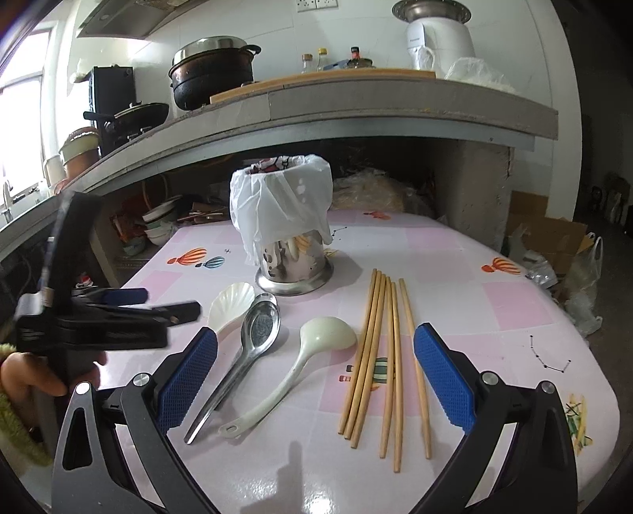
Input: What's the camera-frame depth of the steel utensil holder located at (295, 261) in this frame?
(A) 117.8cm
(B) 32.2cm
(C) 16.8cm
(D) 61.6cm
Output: B
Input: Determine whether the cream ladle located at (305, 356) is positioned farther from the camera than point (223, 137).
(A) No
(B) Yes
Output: A
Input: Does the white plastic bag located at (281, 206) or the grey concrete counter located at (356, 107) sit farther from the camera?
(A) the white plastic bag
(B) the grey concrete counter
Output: B
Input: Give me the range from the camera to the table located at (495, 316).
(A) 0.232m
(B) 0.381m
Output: A
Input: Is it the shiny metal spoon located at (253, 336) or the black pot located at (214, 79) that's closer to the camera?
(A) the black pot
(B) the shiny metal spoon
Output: B
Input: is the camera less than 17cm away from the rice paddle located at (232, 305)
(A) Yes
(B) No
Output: B
